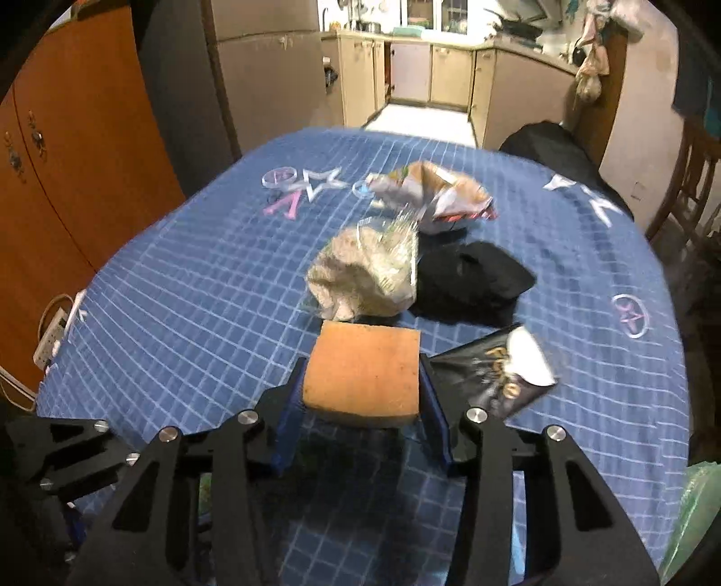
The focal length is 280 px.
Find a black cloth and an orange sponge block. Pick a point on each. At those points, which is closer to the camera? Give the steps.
Black cloth: at (474, 283), depth: about 14.4 cm
Orange sponge block: at (361, 373), depth: about 10.3 cm
Comparison: 10.3 < 14.4
Closer to the camera: orange sponge block
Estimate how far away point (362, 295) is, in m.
0.14
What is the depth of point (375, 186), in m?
0.21
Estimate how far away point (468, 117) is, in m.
2.13
